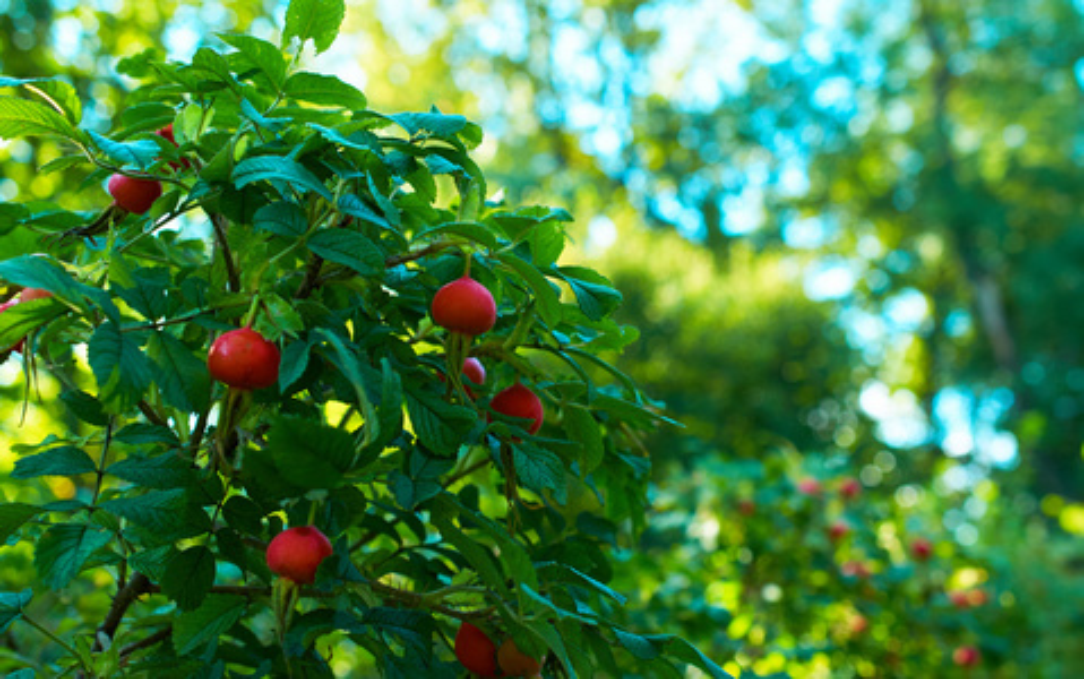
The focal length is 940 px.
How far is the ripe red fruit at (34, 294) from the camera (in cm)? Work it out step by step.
Endpoints: (18, 298), (51, 292)
Physical span ≈ 2.2 cm
Span in pixels = √((51 − 18)² + (298 − 292)²) = 34 px
Distance from the camera = focal length × physical span / span in pixels = 940 × 2.2 / 34 = 60.8 cm
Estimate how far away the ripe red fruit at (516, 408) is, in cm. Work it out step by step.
Endpoints: (493, 396), (541, 426)
Physical span ≈ 4.0 cm
Span in pixels = √((541 − 493)² + (426 − 396)²) = 57 px
Distance from the camera = focal length × physical span / span in pixels = 940 × 4.0 / 57 = 66.0 cm
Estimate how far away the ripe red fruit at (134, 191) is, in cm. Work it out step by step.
Endpoints: (106, 186), (160, 196)
Physical span ≈ 3.9 cm
Span in pixels = √((160 − 106)² + (196 − 186)²) = 55 px
Distance from the camera = focal length × physical span / span in pixels = 940 × 3.9 / 55 = 66.7 cm
